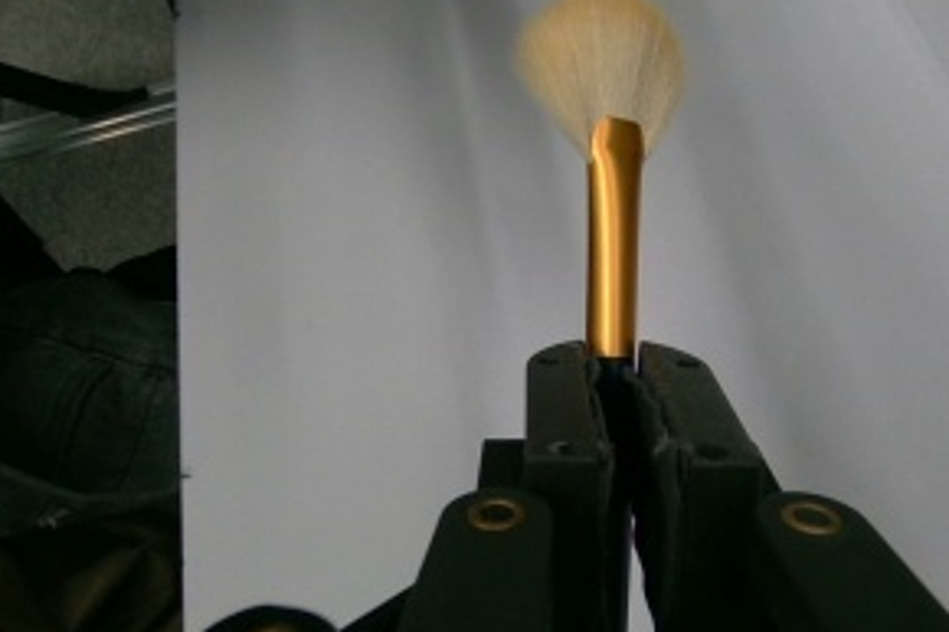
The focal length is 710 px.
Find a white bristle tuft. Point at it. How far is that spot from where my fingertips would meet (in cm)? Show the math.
Where the fingertips would meet: pixel (595, 388), depth ≈ 11.2 cm
White bristle tuft: pixel (600, 60), depth ≈ 8.6 cm
Ahead = object depth - fingertip depth = 8.6 - 11.2 = -2.6 cm
Right of the fingertips ≈ -0.1 cm
Down from the fingertips ≈ -4.1 cm
Total distance = √(ahead² + right² + down²) = √((-2.6)² + (-0.1)² + (-4.1)²) = 4.9 cm
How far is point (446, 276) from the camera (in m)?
0.227
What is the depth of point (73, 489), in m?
0.306
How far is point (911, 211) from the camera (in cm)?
21.1
